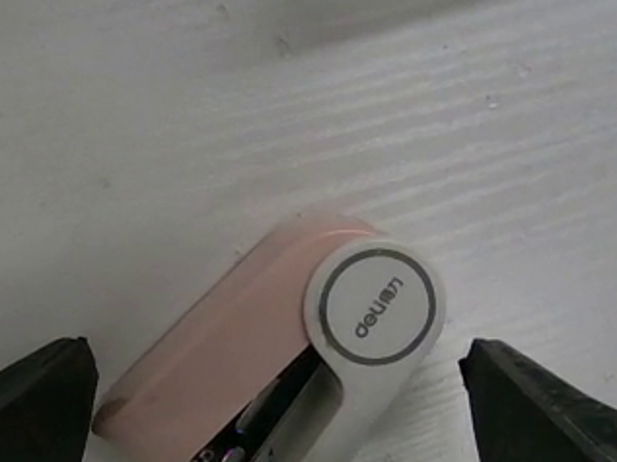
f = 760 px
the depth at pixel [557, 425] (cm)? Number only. 9.5
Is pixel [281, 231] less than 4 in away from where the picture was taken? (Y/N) N
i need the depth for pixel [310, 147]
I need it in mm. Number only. 154
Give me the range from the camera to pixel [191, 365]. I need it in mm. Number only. 131
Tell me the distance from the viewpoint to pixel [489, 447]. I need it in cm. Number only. 13.1
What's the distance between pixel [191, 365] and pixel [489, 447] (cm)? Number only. 5.4
